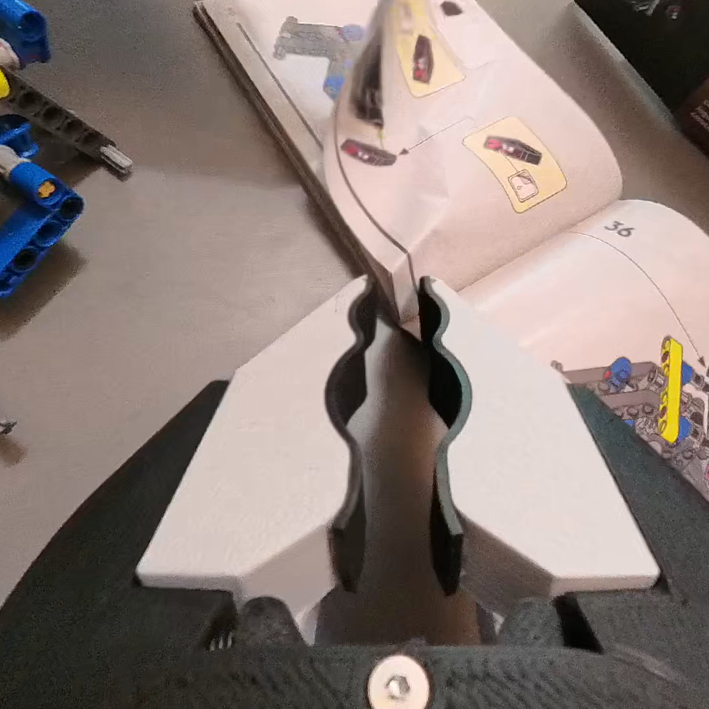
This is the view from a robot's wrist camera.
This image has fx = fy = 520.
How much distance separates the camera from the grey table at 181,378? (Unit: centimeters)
14.8 centimeters
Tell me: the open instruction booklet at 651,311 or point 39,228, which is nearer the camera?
point 39,228
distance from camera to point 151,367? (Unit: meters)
0.148 meters
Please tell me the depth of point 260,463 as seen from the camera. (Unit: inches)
3.2 inches
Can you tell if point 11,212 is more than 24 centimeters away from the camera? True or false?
false
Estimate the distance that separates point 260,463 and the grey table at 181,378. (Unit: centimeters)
7.6 centimeters
